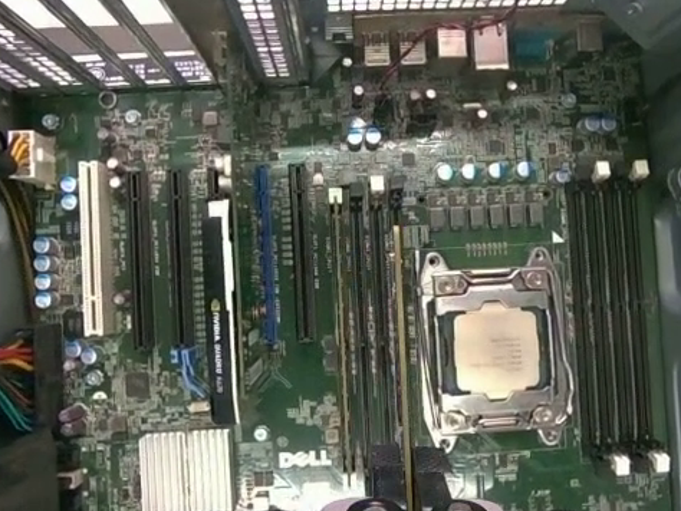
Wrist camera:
Question: How far away does the spot at pixel (194, 240) sit from the point where this was shot?
A. 0.180 m
B. 0.476 m
C. 0.293 m
Answer: C. 0.293 m

Question: i need the depth for the spot at pixel (302, 172)
A. 0.290 m
B. 0.199 m
Answer: A. 0.290 m

Question: I want to know how far the spot at pixel (174, 200) is from the camera.
A. 0.199 m
B. 0.290 m
Answer: B. 0.290 m

Question: I'd like the distance from the camera to the spot at pixel (423, 25).
A. 0.273 m
B. 0.537 m
Answer: A. 0.273 m

Question: Estimate the distance that separates the spot at pixel (421, 95) and the spot at pixel (423, 25).
A. 0.278 m
B. 0.069 m
C. 0.138 m
D. 0.034 m
Answer: D. 0.034 m

